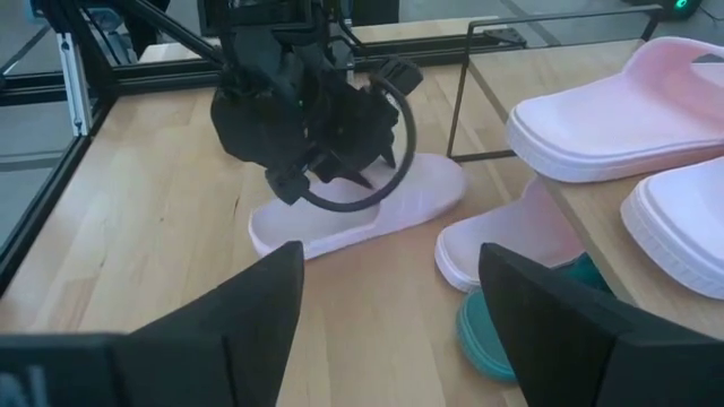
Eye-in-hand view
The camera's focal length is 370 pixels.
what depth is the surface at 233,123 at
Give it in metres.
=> about 0.249 m
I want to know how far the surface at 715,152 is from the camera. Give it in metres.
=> about 0.242 m
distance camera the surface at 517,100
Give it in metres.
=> about 0.333 m
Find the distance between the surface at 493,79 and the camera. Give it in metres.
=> about 0.358 m
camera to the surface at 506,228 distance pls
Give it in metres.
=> about 0.388 m
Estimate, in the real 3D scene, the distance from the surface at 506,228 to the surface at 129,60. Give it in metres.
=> about 0.732 m
